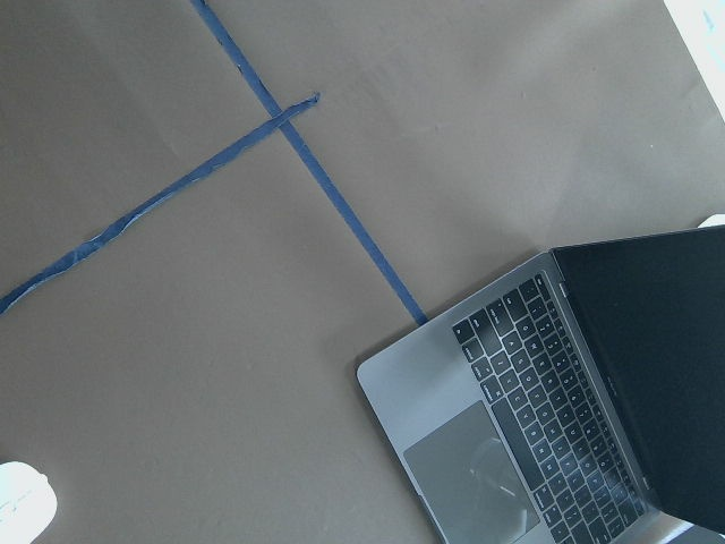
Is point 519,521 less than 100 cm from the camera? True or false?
True
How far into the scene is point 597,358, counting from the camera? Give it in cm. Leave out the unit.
50.1
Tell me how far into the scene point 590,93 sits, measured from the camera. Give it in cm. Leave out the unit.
50.2
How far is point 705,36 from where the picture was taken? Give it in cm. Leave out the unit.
55.0
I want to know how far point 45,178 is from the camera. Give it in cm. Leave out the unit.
36.0
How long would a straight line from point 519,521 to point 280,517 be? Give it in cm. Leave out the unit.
22.0
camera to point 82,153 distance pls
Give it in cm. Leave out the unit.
36.7
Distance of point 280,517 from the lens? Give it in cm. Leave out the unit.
41.5
